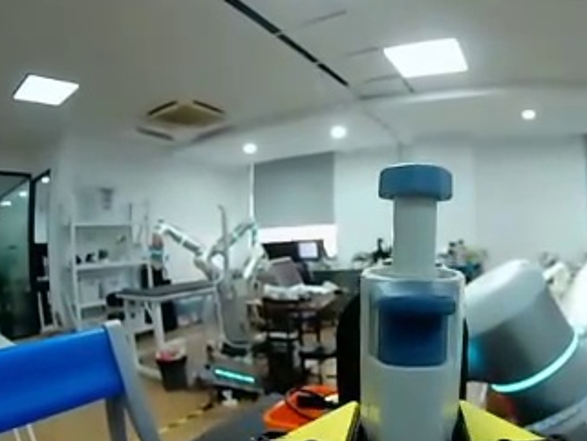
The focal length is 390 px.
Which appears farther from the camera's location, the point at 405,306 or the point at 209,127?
the point at 209,127

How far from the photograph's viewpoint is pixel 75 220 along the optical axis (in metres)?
4.195

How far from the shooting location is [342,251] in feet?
19.011

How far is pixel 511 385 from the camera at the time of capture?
291mm

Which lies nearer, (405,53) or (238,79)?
(405,53)

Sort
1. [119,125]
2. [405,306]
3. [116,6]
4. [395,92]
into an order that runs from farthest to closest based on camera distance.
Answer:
[119,125] → [395,92] → [116,6] → [405,306]

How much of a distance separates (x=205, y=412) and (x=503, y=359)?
256.1cm

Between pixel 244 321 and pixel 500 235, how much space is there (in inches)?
139.53

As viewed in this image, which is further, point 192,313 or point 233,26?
point 192,313

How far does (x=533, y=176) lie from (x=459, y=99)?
1.850 metres

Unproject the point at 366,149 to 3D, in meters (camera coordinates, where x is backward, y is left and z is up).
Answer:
(-5.732, -1.068, 1.082)

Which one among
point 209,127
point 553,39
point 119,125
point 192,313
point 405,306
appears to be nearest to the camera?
point 405,306

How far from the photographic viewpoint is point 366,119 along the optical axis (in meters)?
4.376

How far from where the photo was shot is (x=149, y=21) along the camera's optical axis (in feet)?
7.590

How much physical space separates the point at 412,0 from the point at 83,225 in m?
4.118

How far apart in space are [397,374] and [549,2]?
9.004ft

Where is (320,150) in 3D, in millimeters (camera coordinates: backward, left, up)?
(-5924, -394, 1064)

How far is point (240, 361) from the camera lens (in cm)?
264.0

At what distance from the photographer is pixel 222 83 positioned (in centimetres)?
350.0

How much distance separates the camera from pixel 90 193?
4.395m

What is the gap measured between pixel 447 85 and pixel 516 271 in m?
3.679

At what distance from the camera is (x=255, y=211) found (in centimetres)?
678.4

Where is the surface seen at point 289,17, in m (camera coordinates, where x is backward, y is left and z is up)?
(-2.431, 0.108, 1.388)
